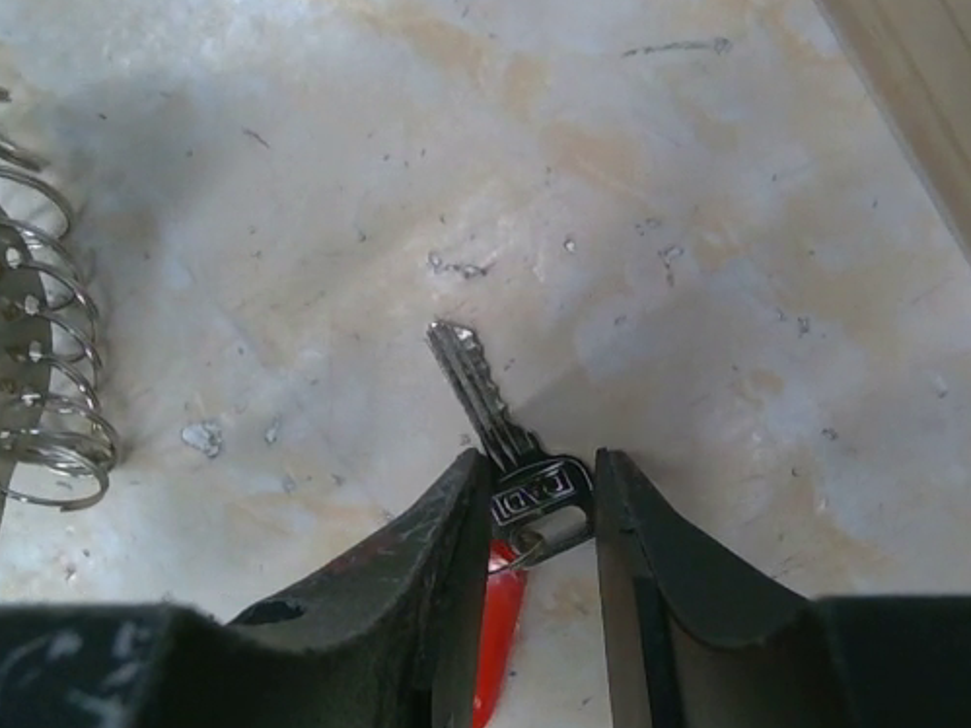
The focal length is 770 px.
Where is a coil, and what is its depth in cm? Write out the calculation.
Position in the image: (53, 429)
Opposite edges: (17, 146), (49, 507)
Size in pixels = √((49 - 17)² + (507 - 146)²) = 362 px
True size ≈ 7.5 cm
Depth = focal length × true size / size in pixels = 770 × 7.5 / 362 = 16.0 cm
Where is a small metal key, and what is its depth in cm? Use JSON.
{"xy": [541, 483], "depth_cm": 15.1}
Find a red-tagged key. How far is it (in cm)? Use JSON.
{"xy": [503, 594], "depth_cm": 15.6}
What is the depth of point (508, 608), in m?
0.157
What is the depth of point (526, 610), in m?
0.159
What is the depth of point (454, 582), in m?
0.093
